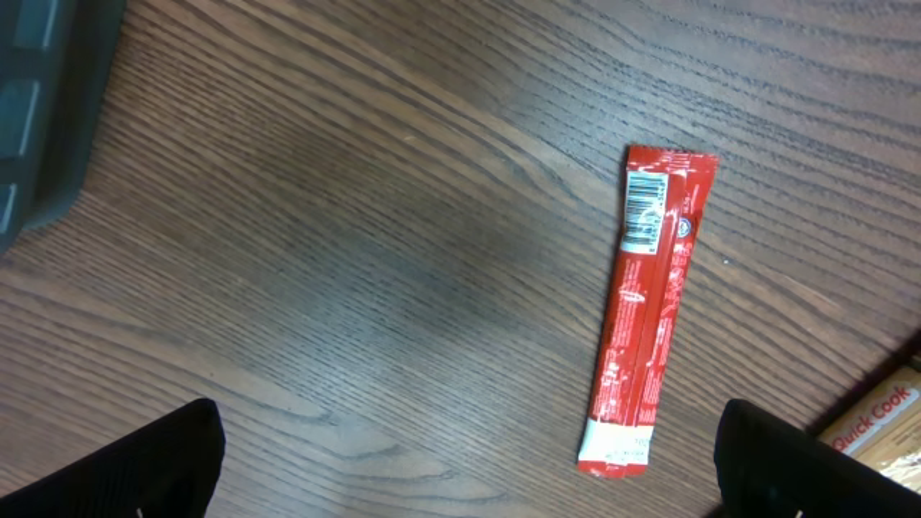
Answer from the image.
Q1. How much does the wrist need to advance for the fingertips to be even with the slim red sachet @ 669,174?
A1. Approx. 11.3 centimetres.

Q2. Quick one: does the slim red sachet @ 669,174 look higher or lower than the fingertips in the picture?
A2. Higher.

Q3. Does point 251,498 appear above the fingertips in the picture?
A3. No.

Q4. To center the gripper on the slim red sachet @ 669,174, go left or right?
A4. Right.

